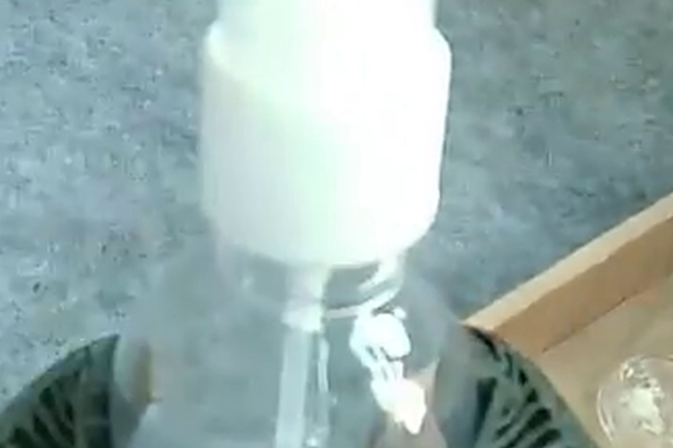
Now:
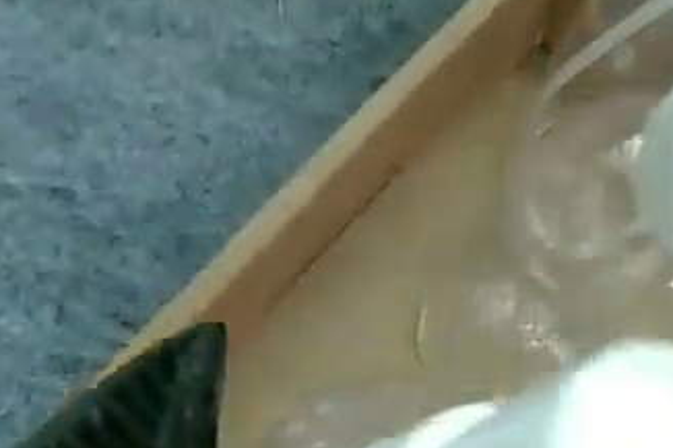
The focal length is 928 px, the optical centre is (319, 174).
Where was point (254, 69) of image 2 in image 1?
[526, 197]
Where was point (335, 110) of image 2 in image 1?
[586, 239]
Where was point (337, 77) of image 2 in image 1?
[588, 216]
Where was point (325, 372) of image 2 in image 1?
hidden
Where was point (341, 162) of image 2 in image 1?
[626, 241]
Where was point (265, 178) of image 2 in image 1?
[528, 273]
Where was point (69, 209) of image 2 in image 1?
hidden
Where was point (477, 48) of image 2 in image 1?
out of view
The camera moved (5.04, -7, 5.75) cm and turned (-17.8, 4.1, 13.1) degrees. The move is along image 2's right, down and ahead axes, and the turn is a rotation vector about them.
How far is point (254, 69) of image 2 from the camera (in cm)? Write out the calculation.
In image 1: (526, 197)
Lens distortion: small
Corrected for the turn = (526, 197) rotated by (17.8, -4.1, -13.1) degrees = (432, -137)
Shift in y = -137 - 69 = -206 px
Pixels from centre = -137 - 174 = -311 px
Depth = (focal length * move down - pixels from centre * move ahead) / shift = (928 * (-7) - (-311) * 5.75) / (-206) = (-6496 - (-1788.25)) / (-206) = -4707.75 / (-206) = 22.9 cm
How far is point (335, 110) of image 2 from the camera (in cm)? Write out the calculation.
In image 1: (586, 239)
Lens distortion: small
Corrected for the turn = (586, 239) rotated by (17.8, -4.1, -13.1) degrees = (498, -107)
Shift in y = -107 - 110 = -217 px
Pixels from centre = -107 - 174 = -281 px
Depth = (focal length * move down - pixels from centre * move ahead) / shift = (928 * (-7) - (-281) * 5.75) / (-217) = (-6496 - (-1615.75)) / (-217) = -4880.25 / (-217) = 22.5 cm
